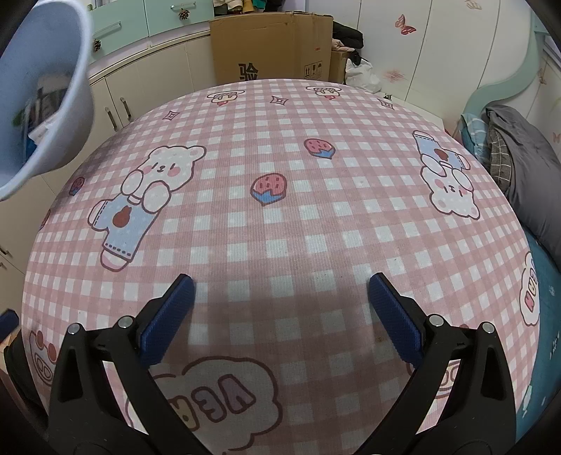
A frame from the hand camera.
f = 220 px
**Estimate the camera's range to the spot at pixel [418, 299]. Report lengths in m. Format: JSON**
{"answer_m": 0.103}

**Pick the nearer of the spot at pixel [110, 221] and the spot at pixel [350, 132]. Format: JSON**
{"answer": "spot at pixel [110, 221]"}

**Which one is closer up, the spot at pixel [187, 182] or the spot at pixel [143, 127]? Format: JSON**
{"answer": "spot at pixel [187, 182]"}

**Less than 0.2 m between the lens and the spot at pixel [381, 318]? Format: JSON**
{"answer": true}

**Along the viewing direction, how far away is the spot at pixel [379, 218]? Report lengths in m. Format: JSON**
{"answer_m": 0.138}

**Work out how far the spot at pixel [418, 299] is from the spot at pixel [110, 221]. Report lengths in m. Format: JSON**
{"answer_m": 0.226}

